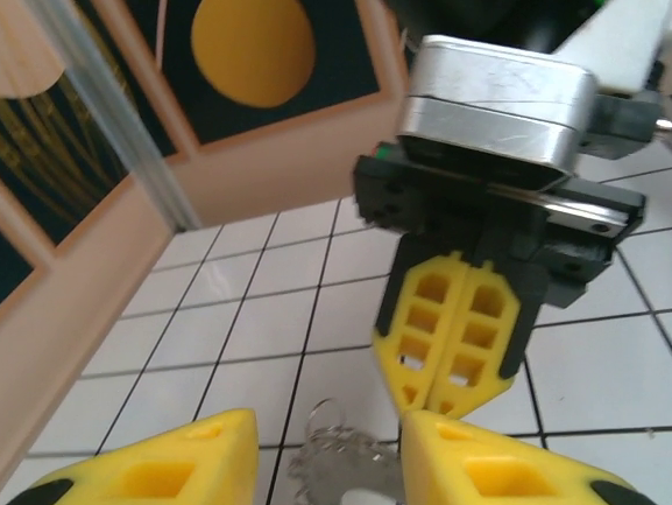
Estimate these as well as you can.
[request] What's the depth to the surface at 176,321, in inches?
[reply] 22.5
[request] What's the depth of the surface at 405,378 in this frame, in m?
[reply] 0.160
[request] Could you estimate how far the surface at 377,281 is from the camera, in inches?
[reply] 19.9
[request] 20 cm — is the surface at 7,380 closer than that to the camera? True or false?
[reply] false
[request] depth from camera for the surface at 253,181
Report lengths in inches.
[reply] 30.8
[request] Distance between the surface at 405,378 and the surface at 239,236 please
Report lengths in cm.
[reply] 56.7
